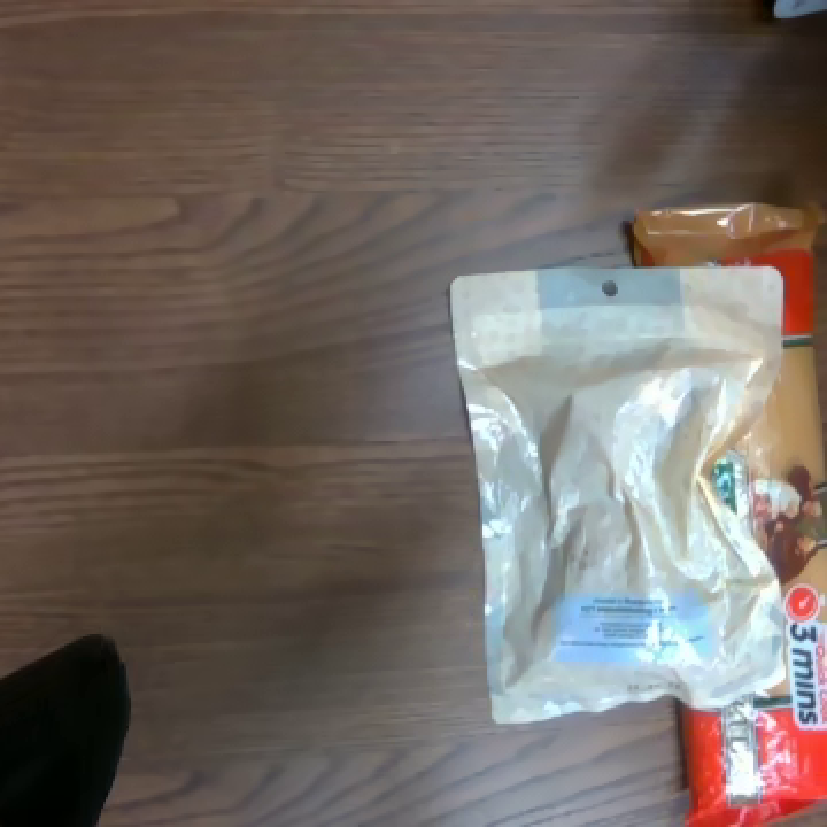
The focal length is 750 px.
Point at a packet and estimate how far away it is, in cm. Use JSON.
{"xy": [621, 359], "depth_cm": 35.4}
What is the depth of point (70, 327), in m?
0.358
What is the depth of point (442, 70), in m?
0.375
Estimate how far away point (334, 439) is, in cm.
37.5
